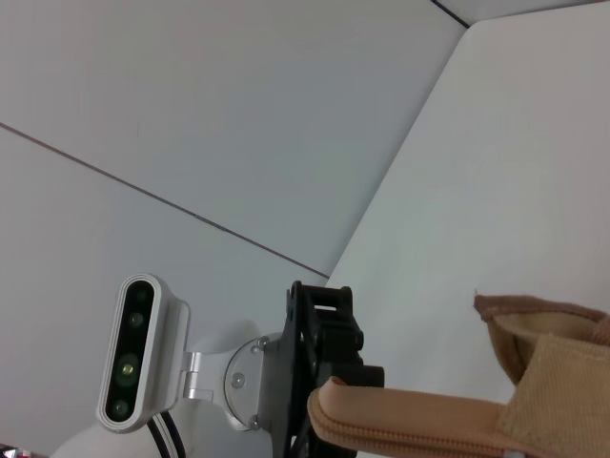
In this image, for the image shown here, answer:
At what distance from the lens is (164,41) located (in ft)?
2.26

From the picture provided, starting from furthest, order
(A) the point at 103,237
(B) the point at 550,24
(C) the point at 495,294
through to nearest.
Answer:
1. (A) the point at 103,237
2. (B) the point at 550,24
3. (C) the point at 495,294

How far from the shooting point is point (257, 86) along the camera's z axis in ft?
2.42

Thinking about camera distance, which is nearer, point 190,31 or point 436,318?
point 436,318

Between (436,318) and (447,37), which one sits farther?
(447,37)

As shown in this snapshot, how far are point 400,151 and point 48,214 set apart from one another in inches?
18.14

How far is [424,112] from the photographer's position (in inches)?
31.25

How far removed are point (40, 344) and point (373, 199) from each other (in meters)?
0.47

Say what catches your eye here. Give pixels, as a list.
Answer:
- track (419, 424)

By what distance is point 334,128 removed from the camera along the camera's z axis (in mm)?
783

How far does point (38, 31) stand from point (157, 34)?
5.04 inches

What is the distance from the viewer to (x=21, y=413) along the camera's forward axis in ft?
2.47

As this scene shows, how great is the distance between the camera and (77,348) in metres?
0.75

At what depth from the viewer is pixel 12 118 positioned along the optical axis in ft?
2.17

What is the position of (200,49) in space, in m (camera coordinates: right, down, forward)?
(-0.134, -0.220, 0.704)

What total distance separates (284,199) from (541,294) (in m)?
0.39

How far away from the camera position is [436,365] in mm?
560

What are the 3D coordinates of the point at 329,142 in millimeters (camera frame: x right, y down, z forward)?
(24, -120, 787)
